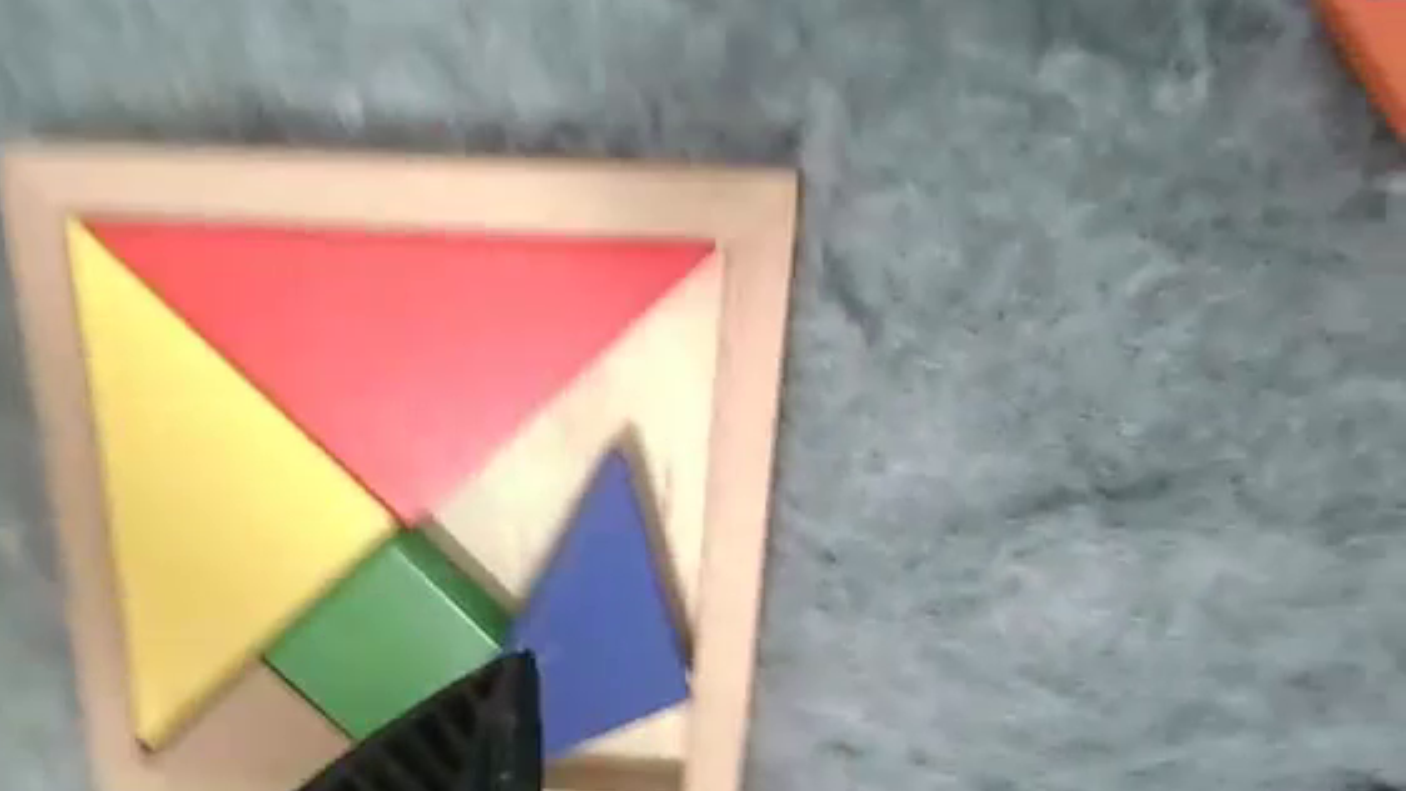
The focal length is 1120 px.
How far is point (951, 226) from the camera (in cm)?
17.3
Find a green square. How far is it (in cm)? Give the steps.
Position in the image: (386, 639)
Opposite edges: (318, 709), (463, 574)
Size in the image = √((463 - 318)² + (709 - 574)²) = 198 px
Physical size ≈ 3.6 cm
Depth = focal length · physical size / size in the image = 1120 · 3.6 / 198 = 20.4 cm
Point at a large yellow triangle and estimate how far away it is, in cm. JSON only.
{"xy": [208, 521], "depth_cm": 19.0}
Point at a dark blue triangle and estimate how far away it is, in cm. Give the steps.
Position in the image: (606, 607)
Opposite edges: (511, 626), (664, 580)
Size in the image = √((664 - 511)² + (626 - 580)²) = 160 px
Physical size ≈ 2.8 cm
Depth = focal length · physical size / size in the image = 1120 · 2.8 / 160 = 19.6 cm
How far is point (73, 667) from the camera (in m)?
0.214
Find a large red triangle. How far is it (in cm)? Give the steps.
Position in the image: (409, 331)
Opposite edges: (392, 509), (402, 233)
Size in the image = √((402 - 392)² + (509 - 233)²) = 276 px
Physical size ≈ 4.4 cm
Depth = focal length · physical size / size in the image = 1120 · 4.4 / 276 = 17.9 cm
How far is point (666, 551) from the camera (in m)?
0.194
